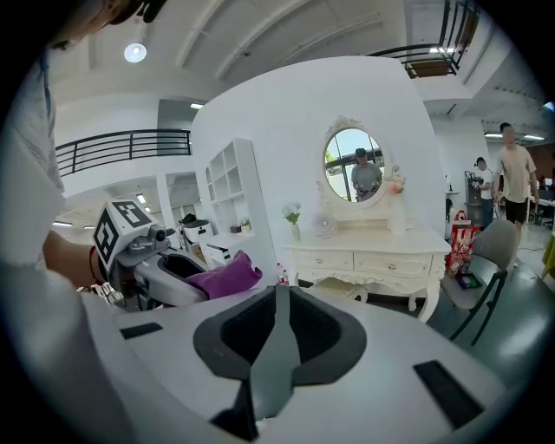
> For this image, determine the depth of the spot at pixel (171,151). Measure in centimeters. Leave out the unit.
248
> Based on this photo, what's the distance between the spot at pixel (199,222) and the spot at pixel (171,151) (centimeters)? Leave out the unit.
208
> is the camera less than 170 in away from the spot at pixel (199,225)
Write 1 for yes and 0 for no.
1
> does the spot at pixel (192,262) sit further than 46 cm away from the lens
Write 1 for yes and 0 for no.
0
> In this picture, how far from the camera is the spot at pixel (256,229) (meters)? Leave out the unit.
1.47
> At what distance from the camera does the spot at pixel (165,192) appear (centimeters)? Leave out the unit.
242
